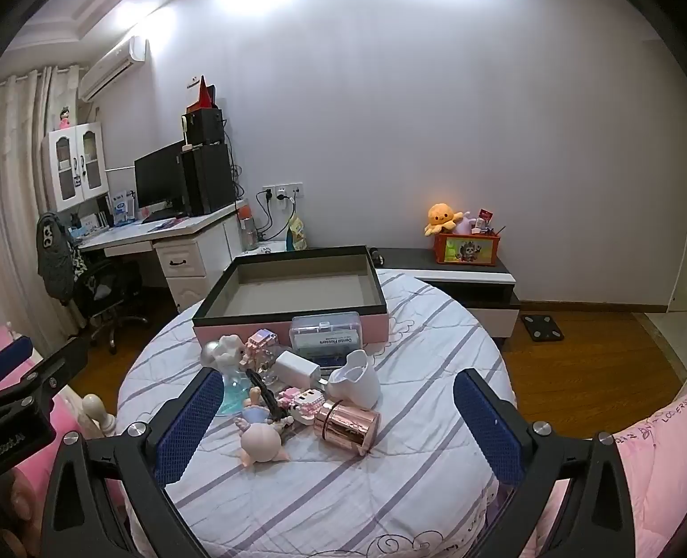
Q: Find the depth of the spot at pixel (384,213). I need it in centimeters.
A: 148.0 centimeters
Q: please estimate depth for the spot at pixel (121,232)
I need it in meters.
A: 1.379 meters
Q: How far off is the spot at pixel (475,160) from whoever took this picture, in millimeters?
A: 1258 millimeters
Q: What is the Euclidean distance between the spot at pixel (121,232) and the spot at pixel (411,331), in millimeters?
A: 1905 millimeters
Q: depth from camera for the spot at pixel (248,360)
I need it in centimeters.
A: 31.9 centimeters
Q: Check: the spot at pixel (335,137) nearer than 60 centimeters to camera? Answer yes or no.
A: no
